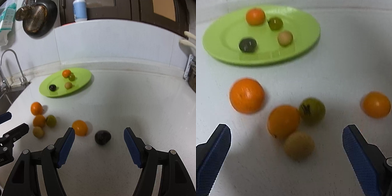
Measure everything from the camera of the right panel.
which of the green fruit at <312, 111> and the green plate at <303, 46> does the camera see from farther away
green plate
How wide must the gripper open to fit around the green fruit at <312, 111> in metres? Leave out the unit.
0.028
What is the distance between the camera and the tan fruit at <299, 146> in metres? Leave out the unit.
0.153
